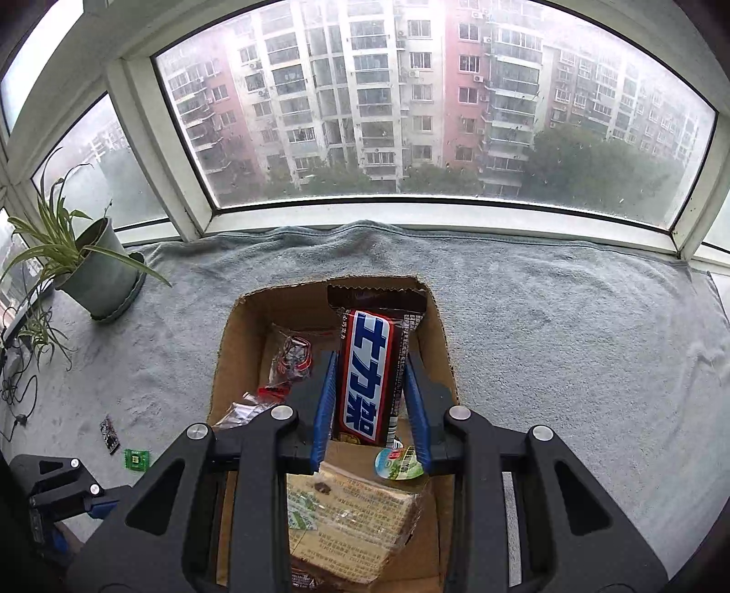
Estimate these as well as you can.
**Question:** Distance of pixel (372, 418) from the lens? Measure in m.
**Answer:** 0.110 m

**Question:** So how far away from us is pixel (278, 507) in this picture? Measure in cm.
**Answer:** 4.7 cm

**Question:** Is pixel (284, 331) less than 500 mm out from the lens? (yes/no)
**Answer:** Yes

